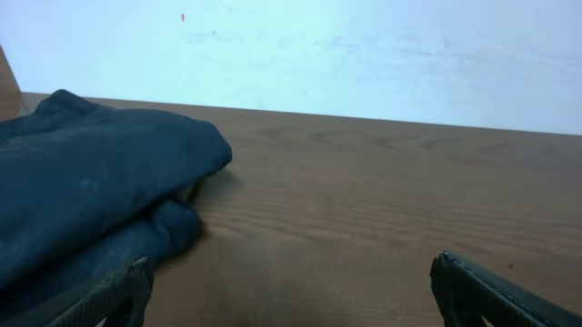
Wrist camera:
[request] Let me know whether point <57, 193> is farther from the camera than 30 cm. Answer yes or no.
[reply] no
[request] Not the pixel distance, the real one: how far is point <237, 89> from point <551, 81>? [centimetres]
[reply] about 60.5 cm
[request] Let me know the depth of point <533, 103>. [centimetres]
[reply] about 58.2 cm
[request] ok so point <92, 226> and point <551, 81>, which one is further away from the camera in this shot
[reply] point <551, 81>
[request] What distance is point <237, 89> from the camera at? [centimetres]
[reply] about 58.6 cm
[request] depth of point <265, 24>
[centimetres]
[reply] about 52.0 cm
